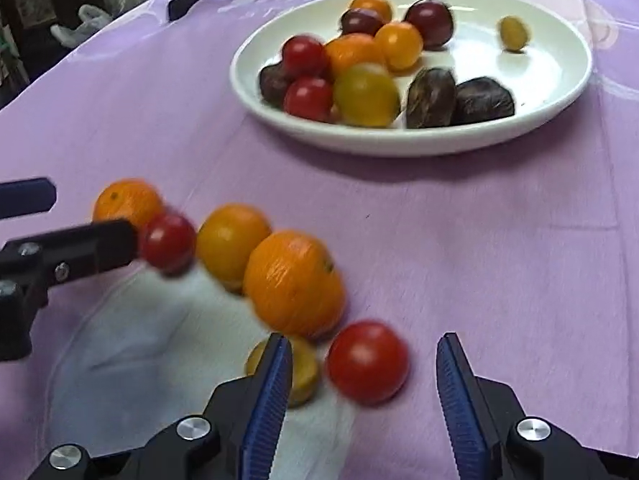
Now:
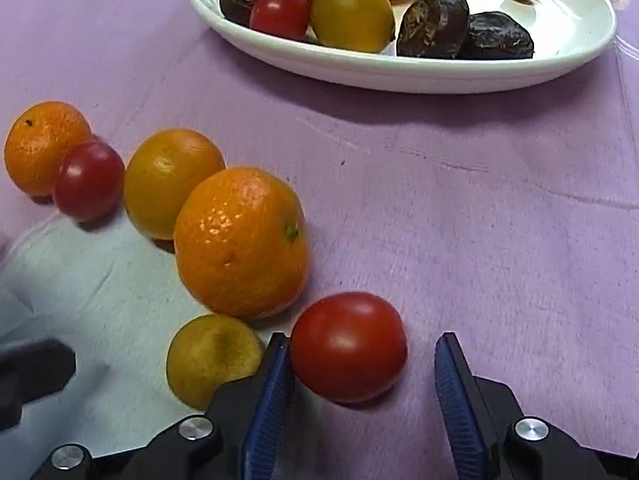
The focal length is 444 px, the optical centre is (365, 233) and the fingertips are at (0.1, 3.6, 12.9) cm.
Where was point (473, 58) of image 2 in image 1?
[463, 123]
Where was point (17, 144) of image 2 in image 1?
[105, 214]
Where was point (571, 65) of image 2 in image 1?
[551, 114]
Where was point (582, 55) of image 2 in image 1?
[560, 103]
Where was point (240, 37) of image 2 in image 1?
[278, 121]
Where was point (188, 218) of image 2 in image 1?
[255, 269]
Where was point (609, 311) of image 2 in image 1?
[581, 316]
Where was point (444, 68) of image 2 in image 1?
[441, 134]
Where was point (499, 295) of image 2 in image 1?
[488, 311]
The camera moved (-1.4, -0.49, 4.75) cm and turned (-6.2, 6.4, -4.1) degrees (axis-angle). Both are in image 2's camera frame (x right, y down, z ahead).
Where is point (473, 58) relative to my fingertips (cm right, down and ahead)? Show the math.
Same point in image 1: (463, 123)
Lens distortion: too large to triangulate
Estimated depth ≈ 17.4 cm
Right of the camera ≈ 4.6 cm
Down from the camera ≈ -7.4 cm
Offset = (right, down, depth) - fingertips = (4.6, -7.4, 17.4) - (0.1, 3.6, 12.9) = (4.5, -11.0, 4.5) cm
Is that point where the fingertips would close? no
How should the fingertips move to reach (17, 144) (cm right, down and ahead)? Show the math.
Same point in image 1: (105, 214)
Lens distortion: too large to triangulate
Estimated depth ≈ 14.2 cm
Right of the camera ≈ -14.7 cm
Down from the camera ≈ -3.8 cm
Offset = (right, down, depth) - fingertips = (-14.7, -3.8, 14.2) - (0.1, 3.6, 12.9) = (-14.8, -7.4, 1.3) cm
Is that point where the fingertips would close? no
